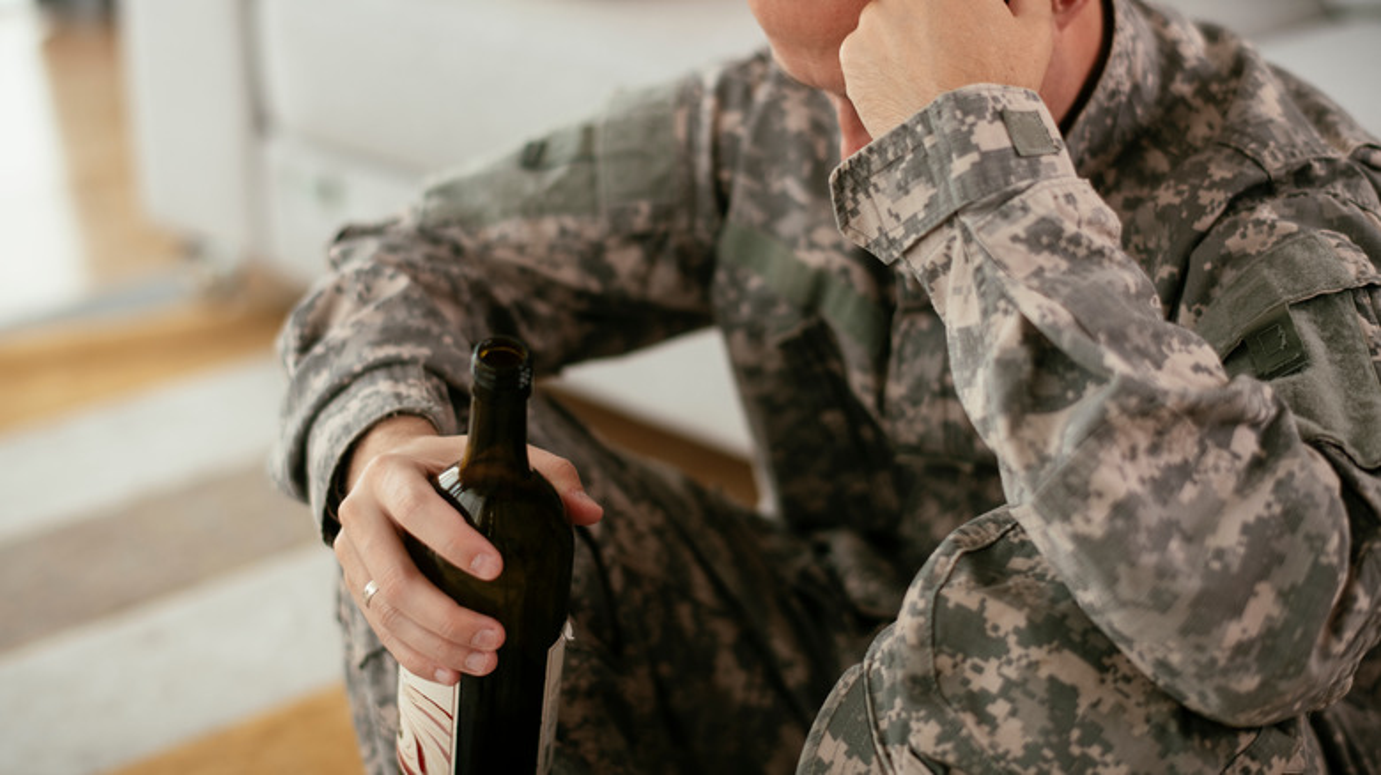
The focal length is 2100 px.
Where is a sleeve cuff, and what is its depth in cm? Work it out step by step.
Location: (946, 165)
Edge pixels: (836, 218), (1050, 115)
Span in pixels = √((1050 − 836)² + (218 − 115)²) = 237 px
Physical span ≈ 14.0 cm
Depth = focal length × physical span ÷ span in pixels = 2100 × 14.0 ÷ 237 = 124.1 cm
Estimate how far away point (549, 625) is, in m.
1.294
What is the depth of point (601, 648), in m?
1.412
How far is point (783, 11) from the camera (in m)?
1.344
